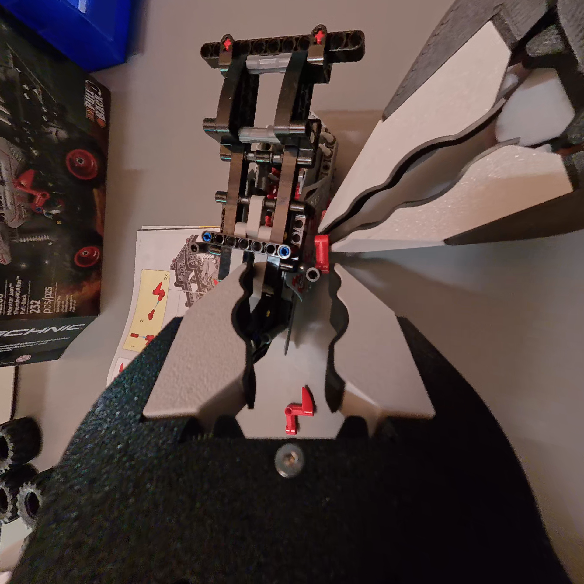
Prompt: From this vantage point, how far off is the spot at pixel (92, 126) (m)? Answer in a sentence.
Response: The spot at pixel (92, 126) lies at roughly 0.269 meters from the camera.

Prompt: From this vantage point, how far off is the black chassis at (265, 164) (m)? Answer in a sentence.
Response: The black chassis at (265, 164) lies at roughly 0.138 meters from the camera.

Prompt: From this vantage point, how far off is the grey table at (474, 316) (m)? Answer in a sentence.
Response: The grey table at (474, 316) lies at roughly 0.168 meters from the camera.

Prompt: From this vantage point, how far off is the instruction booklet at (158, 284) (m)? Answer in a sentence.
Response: The instruction booklet at (158, 284) lies at roughly 0.256 meters from the camera.

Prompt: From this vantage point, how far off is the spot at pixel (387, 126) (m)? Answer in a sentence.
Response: The spot at pixel (387, 126) lies at roughly 0.107 meters from the camera.

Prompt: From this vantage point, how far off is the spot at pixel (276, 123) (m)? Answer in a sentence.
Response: The spot at pixel (276, 123) lies at roughly 0.114 meters from the camera.

